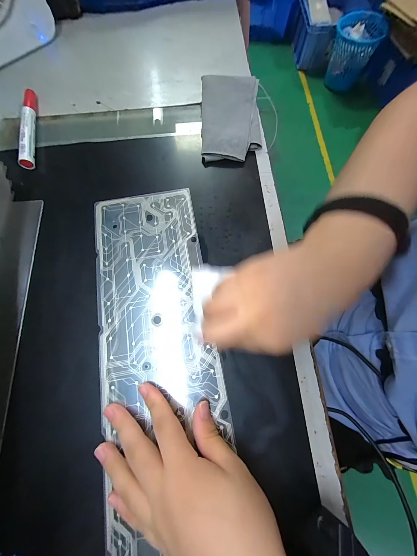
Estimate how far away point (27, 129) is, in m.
0.284
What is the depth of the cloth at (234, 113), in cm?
29.6
